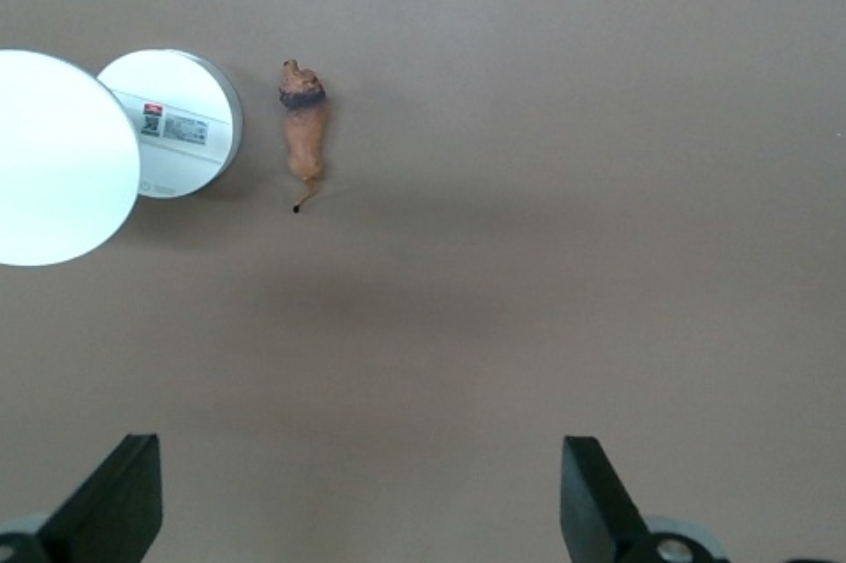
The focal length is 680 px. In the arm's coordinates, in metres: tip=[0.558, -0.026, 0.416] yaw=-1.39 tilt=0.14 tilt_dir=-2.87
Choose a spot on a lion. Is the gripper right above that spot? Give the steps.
Lion: pixel (303, 131)
Spot straight below the gripper: (387, 154)
Gap right in the image: about -0.062 m
Gap up in the image: about 0.028 m
Image right, in the arm's axes = (cos(yaw), sin(yaw)) = (cos(-1.39), sin(-1.39)) = (0.180, -0.984)
Image up, in the arm's axes = (-sin(yaw), cos(yaw)) = (0.984, 0.180)
Move = gap right * image right + gap up * image up = -0.062 * (0.180, -0.984) + 0.028 * (0.984, 0.180) = (0.016, 0.066) m
Target = tip + move = (0.558, -0.026) + (0.016, 0.066) = (0.574, 0.040) m
Length of the move = sqrt(0.016^2 + 0.066^2) = 0.068 m
Lined up (within 0.02 m)? 0.068 >= 0.02, so no
